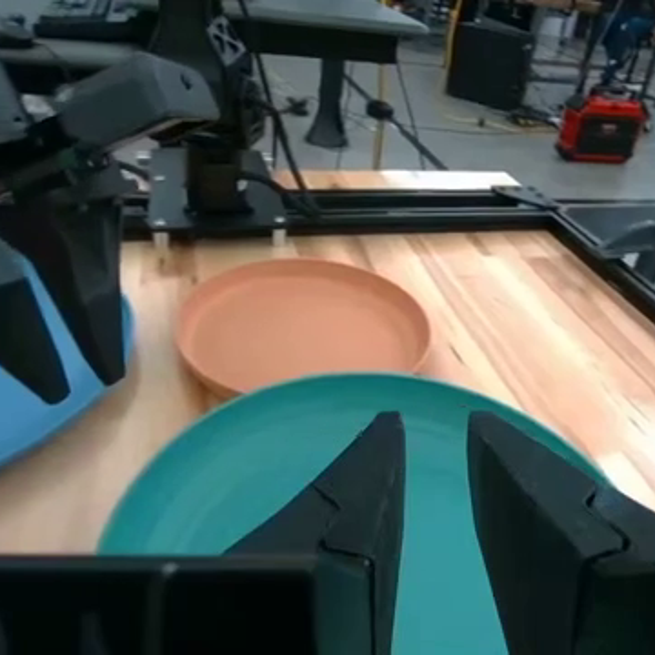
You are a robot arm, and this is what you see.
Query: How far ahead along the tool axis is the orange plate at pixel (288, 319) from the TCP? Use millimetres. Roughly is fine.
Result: about 342 mm
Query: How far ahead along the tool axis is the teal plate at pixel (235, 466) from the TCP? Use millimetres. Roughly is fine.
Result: about 175 mm
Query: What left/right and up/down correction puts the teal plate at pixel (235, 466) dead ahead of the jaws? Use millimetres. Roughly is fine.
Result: left 93 mm and down 124 mm
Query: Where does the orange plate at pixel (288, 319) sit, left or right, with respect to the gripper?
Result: left
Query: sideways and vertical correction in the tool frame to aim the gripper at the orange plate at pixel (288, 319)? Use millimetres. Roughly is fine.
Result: left 90 mm and down 99 mm
